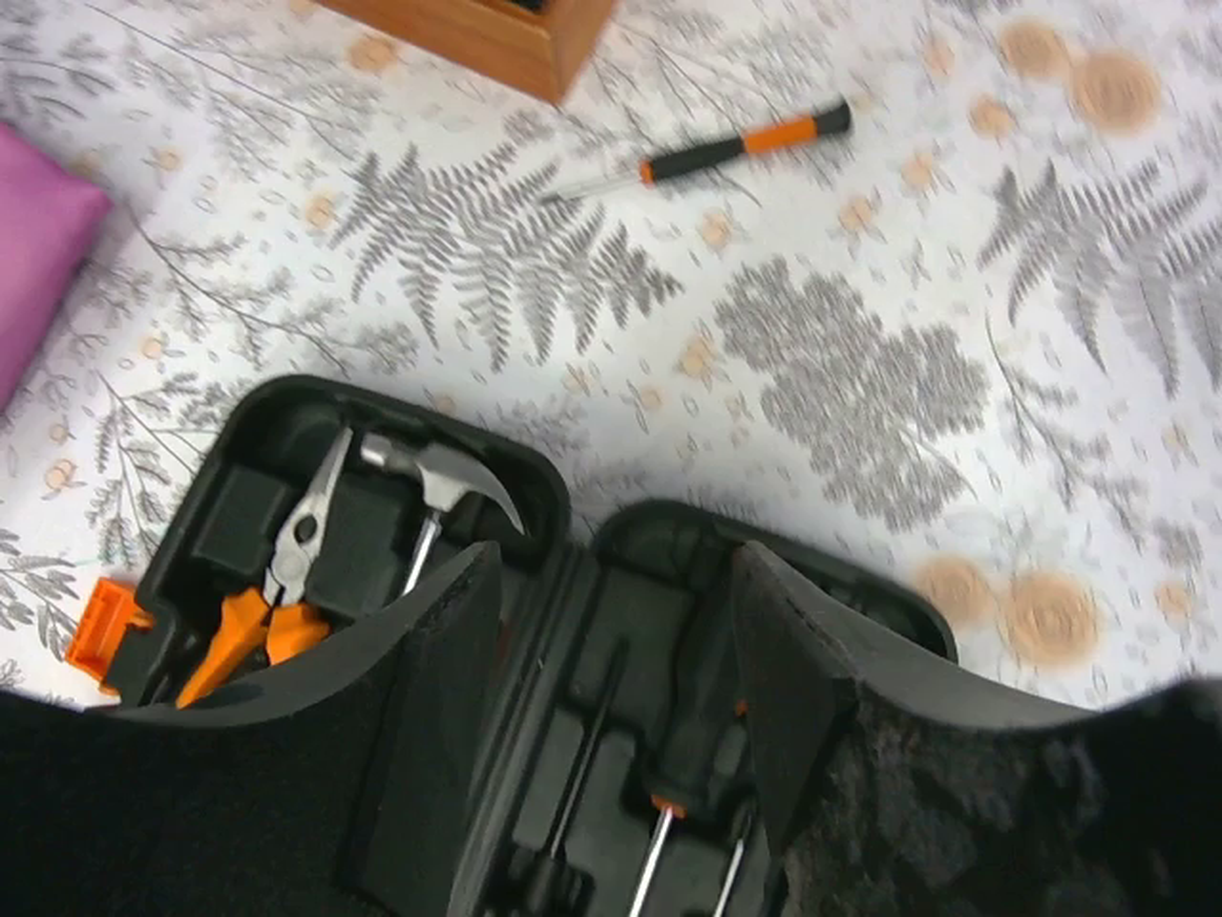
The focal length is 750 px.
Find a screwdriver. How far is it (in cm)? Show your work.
Location: (663, 167)
Endpoints: (548, 204), (850, 114)
Apparent size = √((850 − 548)² + (204 − 114)²) = 315 px
Real size ≈ 13.7 cm
Depth = focal length × real size / apparent size = 750 × 13.7 / 315 = 32.6 cm
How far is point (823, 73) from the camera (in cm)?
33.9
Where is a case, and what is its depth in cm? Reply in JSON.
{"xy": [652, 574], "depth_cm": 29.3}
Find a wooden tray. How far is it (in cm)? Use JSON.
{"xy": [516, 46], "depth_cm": 31.0}
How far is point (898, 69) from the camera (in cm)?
33.8
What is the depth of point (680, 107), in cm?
33.9
